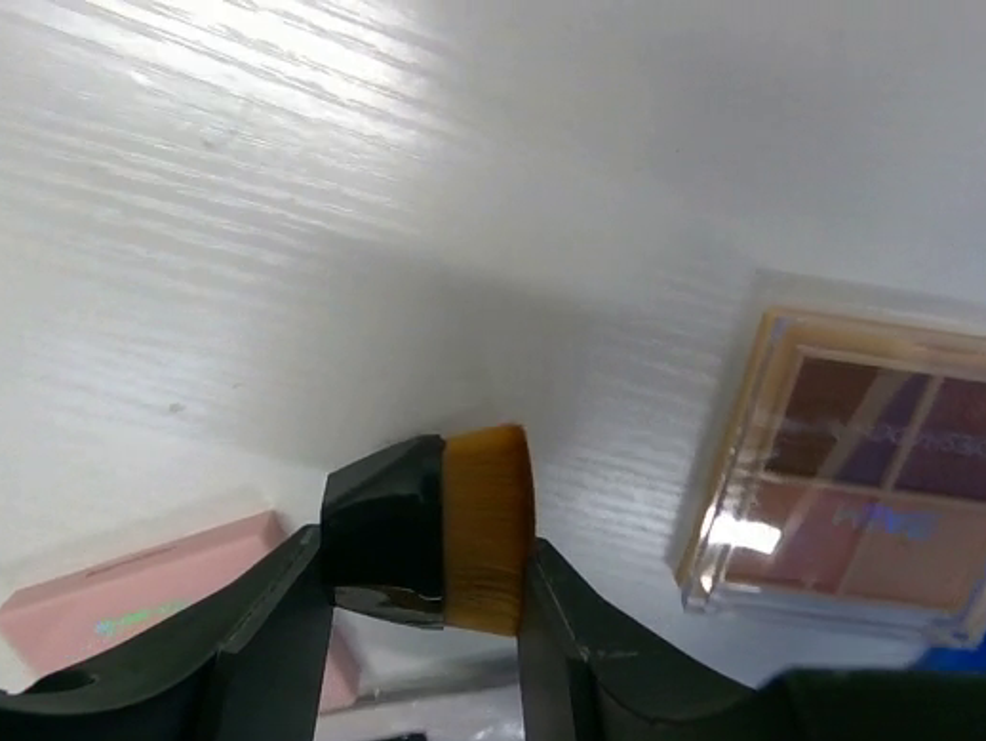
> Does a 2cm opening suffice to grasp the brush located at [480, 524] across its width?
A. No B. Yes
A. No
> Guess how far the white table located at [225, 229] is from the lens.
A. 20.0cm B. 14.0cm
B. 14.0cm
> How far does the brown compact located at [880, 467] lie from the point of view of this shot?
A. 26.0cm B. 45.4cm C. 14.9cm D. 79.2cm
C. 14.9cm
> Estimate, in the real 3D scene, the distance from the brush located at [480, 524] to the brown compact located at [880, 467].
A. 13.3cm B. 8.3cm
B. 8.3cm
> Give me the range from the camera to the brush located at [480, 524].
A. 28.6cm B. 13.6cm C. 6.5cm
B. 13.6cm
